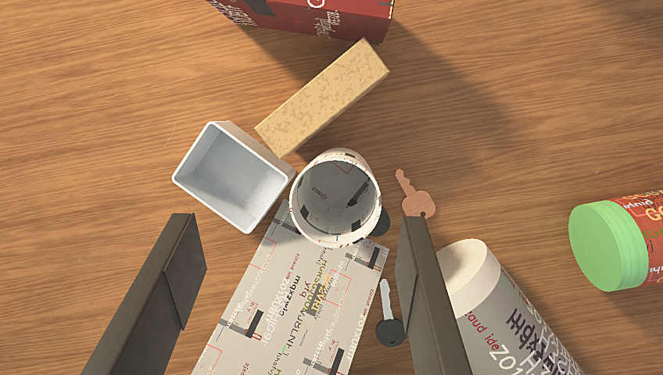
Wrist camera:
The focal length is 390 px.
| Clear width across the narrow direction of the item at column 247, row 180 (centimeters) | 4.6 centimeters |
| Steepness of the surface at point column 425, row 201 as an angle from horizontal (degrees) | 0 degrees |
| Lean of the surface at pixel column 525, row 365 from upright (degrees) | 80 degrees |
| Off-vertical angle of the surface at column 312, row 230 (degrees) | 0 degrees |
